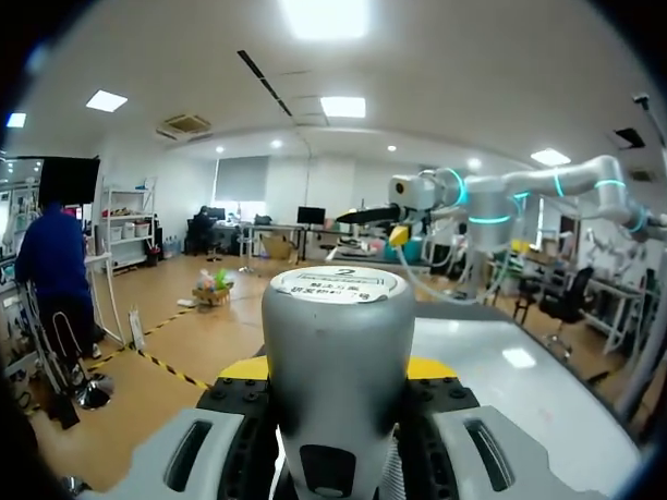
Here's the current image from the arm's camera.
Query: Report the depth value at the surface at column 181, row 233. Roughly is fine.
Result: 4.5 m.
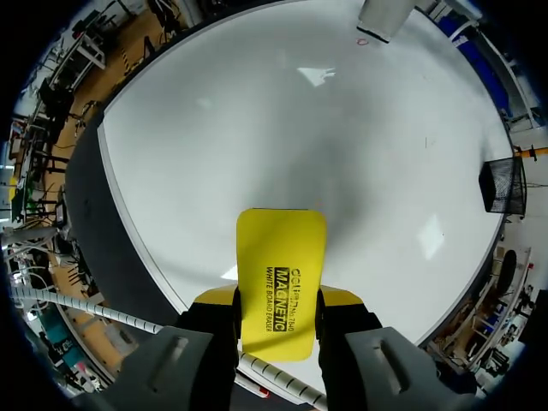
Query: Report the depth value at the yellow eraser at pixel column 278, row 275. Roughly is fine.
Result: 0.1 m.
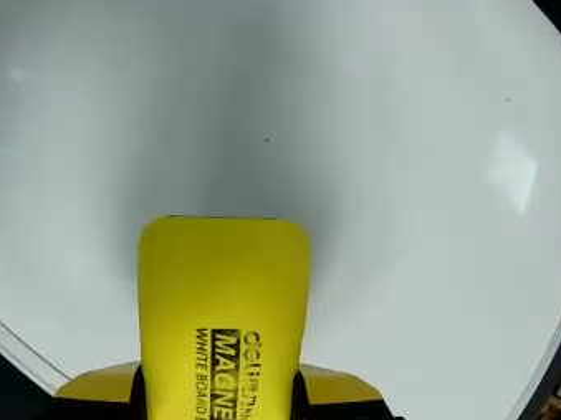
Query: Report the depth value at the surface at column 417, row 12. Roughly is fine.
Result: 0.2 m.
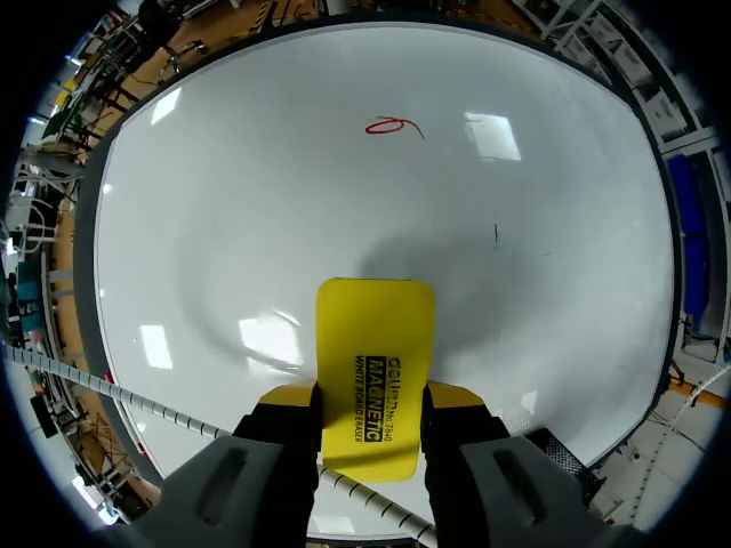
Query: Report the depth value at the eraser at pixel column 371, row 378. Roughly is fine.
Result: 0.1 m.
